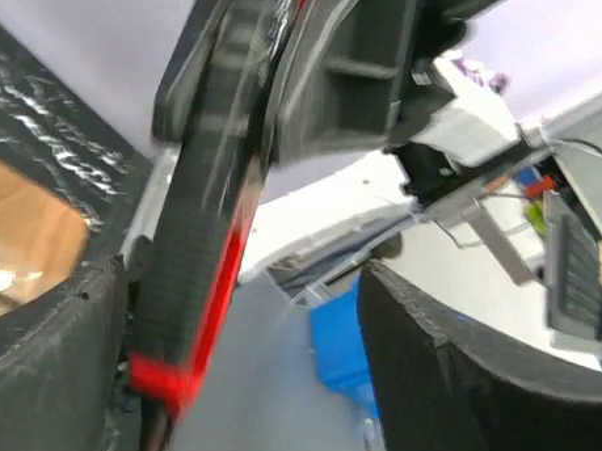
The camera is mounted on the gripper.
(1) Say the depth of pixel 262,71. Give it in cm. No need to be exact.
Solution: Around 13 cm
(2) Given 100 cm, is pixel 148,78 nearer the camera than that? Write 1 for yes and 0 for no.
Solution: 1
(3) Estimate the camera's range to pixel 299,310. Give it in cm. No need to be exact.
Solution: Around 95 cm
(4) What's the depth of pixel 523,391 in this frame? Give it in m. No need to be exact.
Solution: Around 0.07 m
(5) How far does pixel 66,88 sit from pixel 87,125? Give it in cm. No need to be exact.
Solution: Around 6 cm
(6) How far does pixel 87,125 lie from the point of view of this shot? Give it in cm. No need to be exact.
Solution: Around 72 cm
